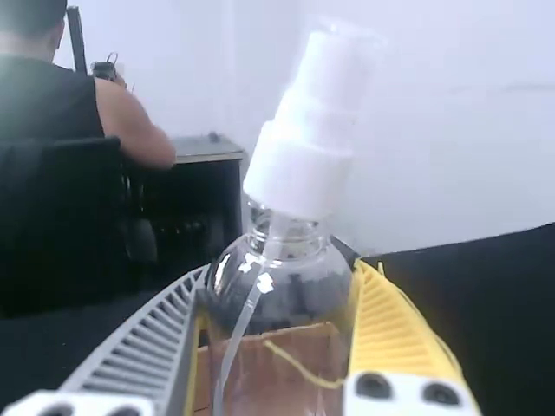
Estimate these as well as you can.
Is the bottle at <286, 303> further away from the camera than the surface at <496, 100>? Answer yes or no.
No
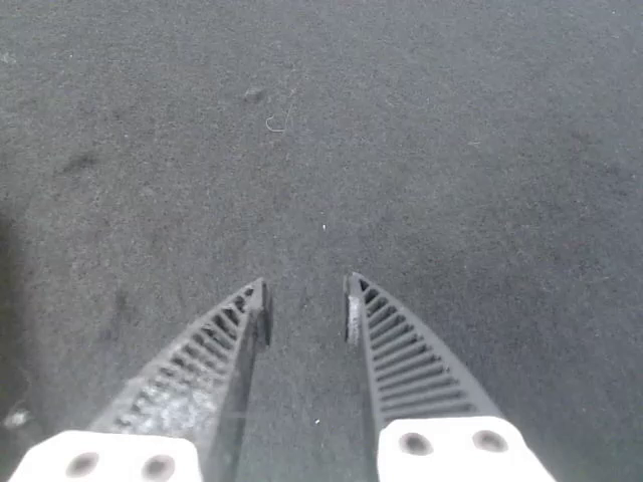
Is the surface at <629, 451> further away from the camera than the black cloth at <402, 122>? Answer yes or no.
No
